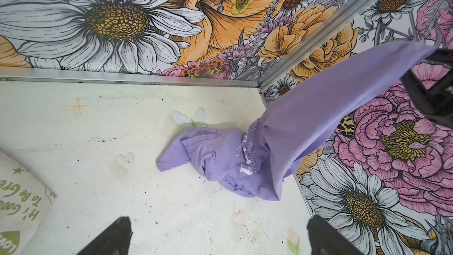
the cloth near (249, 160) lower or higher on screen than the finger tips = higher
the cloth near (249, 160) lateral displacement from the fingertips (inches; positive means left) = -2.9
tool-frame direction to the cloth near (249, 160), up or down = down
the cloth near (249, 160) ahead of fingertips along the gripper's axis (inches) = 11.3
